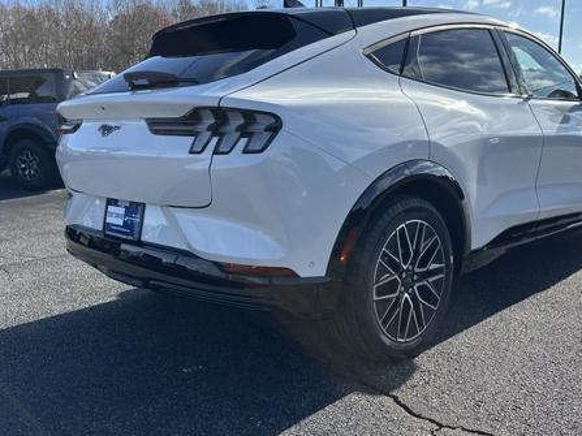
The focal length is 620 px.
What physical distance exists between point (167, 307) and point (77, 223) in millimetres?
946

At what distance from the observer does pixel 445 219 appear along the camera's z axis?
344 cm

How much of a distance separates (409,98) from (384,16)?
0.53 m

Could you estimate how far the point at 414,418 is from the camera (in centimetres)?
267

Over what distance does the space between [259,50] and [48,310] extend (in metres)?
2.38

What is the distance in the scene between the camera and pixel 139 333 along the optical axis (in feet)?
12.2

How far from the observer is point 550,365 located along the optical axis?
3.11 m

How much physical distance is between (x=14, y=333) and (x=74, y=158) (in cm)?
123

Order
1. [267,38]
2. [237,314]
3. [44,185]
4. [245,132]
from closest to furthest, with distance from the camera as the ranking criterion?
[245,132] → [267,38] → [237,314] → [44,185]

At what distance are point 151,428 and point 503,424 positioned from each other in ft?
4.92

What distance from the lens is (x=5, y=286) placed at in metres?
4.77

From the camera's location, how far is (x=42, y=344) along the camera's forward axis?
3627 mm

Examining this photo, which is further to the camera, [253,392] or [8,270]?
[8,270]

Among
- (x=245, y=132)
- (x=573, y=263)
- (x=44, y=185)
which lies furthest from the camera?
(x=44, y=185)

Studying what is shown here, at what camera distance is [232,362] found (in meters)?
3.27

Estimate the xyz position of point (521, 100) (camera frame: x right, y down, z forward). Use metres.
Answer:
(1.50, -0.76, 3.97)

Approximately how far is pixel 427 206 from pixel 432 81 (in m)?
0.72

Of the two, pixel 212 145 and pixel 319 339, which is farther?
pixel 319 339

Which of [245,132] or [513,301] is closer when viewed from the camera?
[245,132]

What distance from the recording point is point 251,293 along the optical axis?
8.69ft

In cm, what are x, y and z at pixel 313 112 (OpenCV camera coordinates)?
(10, -46, 268)

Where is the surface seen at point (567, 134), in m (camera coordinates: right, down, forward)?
(1.98, -0.60, 4.34)

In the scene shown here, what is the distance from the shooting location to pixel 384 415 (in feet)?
8.85
